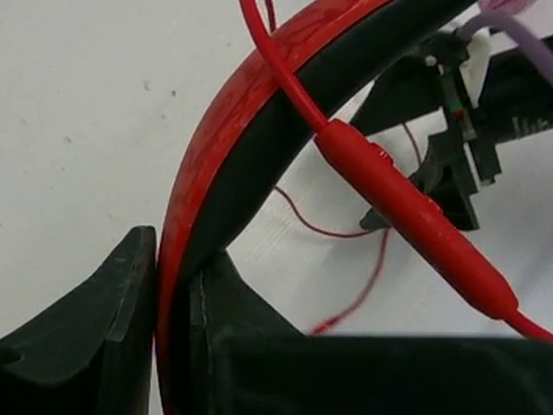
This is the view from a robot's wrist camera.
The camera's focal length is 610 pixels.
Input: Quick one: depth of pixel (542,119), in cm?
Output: From the viewpoint of this photo, pixel (542,119) is 38.6 cm away.
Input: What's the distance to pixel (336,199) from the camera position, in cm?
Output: The camera is separated from pixel (336,199) by 55.8 cm.
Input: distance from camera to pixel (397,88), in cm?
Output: The camera is separated from pixel (397,88) by 45.0 cm.
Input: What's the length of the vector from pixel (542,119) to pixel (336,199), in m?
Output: The distance of pixel (542,119) from pixel (336,199) is about 0.208 m.
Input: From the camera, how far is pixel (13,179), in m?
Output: Pixel (13,179) is at a depth of 0.538 m.
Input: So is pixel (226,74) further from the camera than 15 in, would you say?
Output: Yes.
